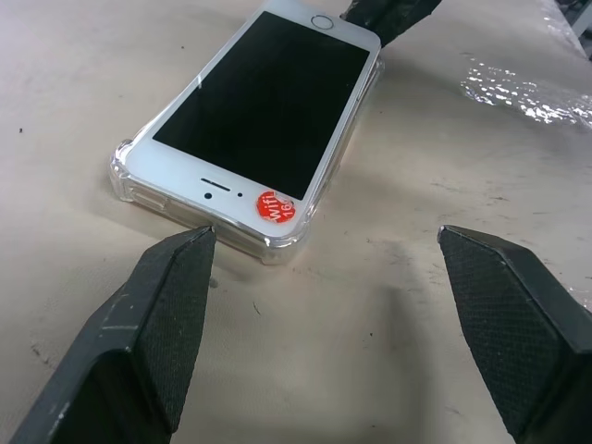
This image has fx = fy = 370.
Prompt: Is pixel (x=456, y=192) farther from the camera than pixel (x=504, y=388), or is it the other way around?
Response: pixel (x=456, y=192)

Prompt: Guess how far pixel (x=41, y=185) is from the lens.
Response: 4.3 inches

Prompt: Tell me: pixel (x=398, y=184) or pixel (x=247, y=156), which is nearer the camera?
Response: pixel (x=247, y=156)

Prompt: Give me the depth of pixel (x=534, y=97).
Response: 7.3 inches

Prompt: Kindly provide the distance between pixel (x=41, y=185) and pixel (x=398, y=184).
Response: 4.7 inches

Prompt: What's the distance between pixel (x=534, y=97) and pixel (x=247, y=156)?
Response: 6.3 inches

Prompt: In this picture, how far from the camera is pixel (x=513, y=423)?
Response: 2.7 inches

